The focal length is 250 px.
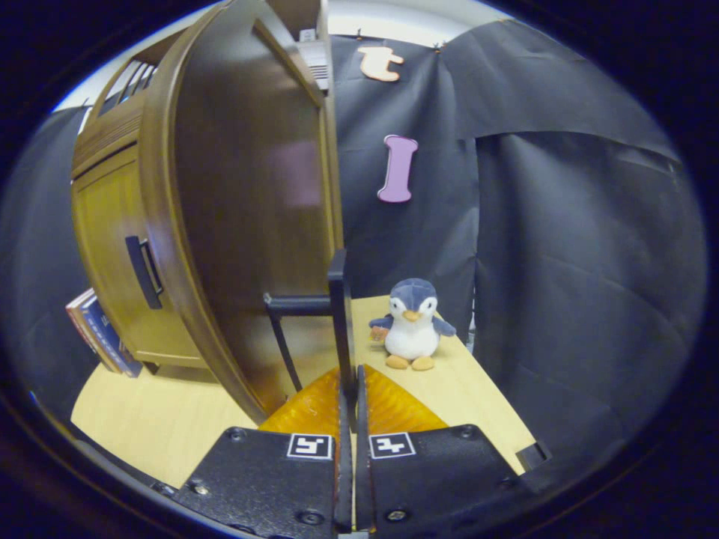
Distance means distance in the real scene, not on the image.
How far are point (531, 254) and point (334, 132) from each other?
67.1 centimetres

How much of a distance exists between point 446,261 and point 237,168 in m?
0.996

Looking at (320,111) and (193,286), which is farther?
(320,111)

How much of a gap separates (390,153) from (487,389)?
87.7 centimetres

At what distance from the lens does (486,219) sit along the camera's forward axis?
33.53 inches

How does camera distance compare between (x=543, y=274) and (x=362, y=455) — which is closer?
(x=362, y=455)

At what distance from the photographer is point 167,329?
0.350m

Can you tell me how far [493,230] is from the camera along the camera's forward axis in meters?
0.808

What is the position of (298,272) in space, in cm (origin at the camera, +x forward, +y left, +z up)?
(20.0, 5.2, -0.3)

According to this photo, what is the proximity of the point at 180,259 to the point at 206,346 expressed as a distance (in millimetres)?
48

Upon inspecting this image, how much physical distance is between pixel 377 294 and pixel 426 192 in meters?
0.518

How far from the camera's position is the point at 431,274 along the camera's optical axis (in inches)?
39.88

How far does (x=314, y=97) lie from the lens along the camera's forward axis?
0.225 metres

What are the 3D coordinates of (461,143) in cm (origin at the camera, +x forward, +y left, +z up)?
(83.3, -45.0, 62.4)

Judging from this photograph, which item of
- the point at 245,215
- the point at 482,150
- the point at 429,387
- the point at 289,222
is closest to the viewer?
the point at 245,215

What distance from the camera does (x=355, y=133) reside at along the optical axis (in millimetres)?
734

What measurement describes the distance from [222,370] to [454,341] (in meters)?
0.610

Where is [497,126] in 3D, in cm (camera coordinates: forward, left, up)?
(58.1, -48.9, 57.1)

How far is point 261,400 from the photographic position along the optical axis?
4.55 inches

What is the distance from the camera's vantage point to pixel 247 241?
0.121 m

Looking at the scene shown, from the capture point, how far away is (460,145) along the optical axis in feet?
2.744

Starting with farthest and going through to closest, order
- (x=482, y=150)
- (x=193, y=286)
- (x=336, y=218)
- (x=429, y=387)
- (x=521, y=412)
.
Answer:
1. (x=482, y=150)
2. (x=521, y=412)
3. (x=429, y=387)
4. (x=336, y=218)
5. (x=193, y=286)

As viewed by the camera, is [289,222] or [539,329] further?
[539,329]
